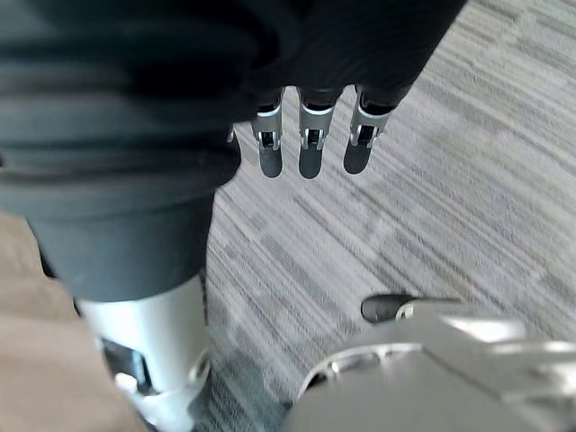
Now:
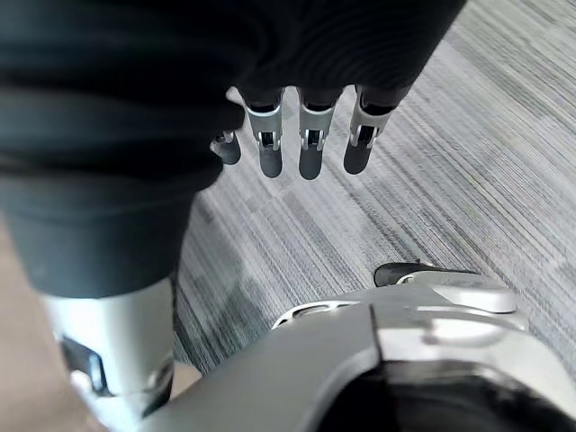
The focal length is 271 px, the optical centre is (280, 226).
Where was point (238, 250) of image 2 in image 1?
[222, 298]
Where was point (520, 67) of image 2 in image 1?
[470, 89]
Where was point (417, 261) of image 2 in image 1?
[402, 291]
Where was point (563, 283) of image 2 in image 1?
[548, 294]
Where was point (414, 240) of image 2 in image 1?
[394, 269]
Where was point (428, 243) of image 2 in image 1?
[409, 270]
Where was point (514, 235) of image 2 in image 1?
[491, 251]
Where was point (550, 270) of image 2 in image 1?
[533, 282]
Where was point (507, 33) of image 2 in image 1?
[452, 58]
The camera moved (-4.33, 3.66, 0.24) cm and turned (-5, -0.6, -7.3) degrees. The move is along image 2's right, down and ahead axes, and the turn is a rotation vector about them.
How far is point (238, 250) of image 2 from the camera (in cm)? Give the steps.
In image 1: (222, 298)
Lens distortion: small
With the camera's turn undone = (222, 298) rotated by (5, 0.6, 7.3) degrees = (219, 266)
Shift in x = 219 − 238 = -19 px
Pixels from centre = 219 − 280 = -61 px
Depth = (focal length × move right − pixels from centre × move ahead) / shift = (271 × (-4.33) − (-61) × 0.24) / (-19) = (-1173.43 − (-14.64)) / (-19) = -1158.79 / (-19) = 61.0 cm
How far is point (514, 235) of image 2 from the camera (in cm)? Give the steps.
In image 1: (491, 251)
Lens distortion: small
With the camera's turn undone = (491, 251) rotated by (5, 0.6, 7.3) degrees = (490, 254)
Shift in x = 490 − 514 = -24 px
Pixels from centre = 490 − 280 = 210 px
Depth = (focal length × move right − pixels from centre × move ahead) / shift = (271 × (-4.33) − 210 × 0.24) / (-24) = (-1173.43 − 50.4) / (-24) = -1223.83 / (-24) = 51.0 cm
